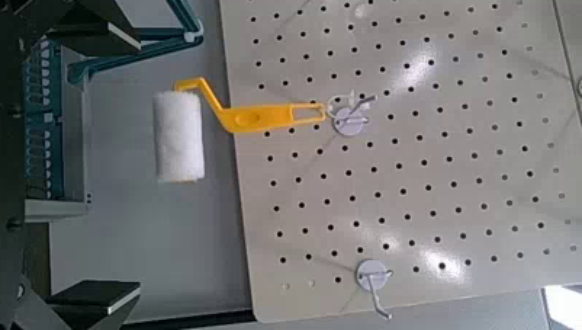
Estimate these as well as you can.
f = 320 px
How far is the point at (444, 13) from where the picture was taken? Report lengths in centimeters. Roughly 37.4 centimeters.
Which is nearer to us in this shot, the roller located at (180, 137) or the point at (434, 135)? The roller located at (180, 137), it seems.
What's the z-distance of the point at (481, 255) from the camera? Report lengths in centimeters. Around 34.1 centimeters.
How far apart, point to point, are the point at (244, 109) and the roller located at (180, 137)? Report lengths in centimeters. Roughly 6.1 centimeters in a straight line.
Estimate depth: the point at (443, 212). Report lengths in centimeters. The depth is 34.8 centimeters.
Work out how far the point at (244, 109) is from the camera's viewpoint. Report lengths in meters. 0.284 meters from the camera.
